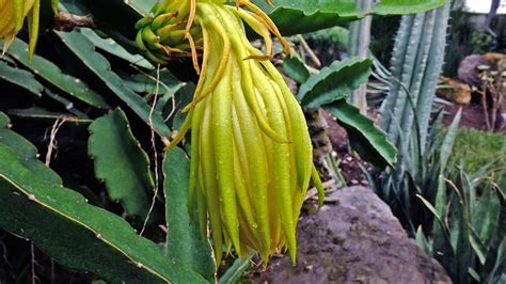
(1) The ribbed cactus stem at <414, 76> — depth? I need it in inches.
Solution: It's roughly 124.6 inches from the lens.
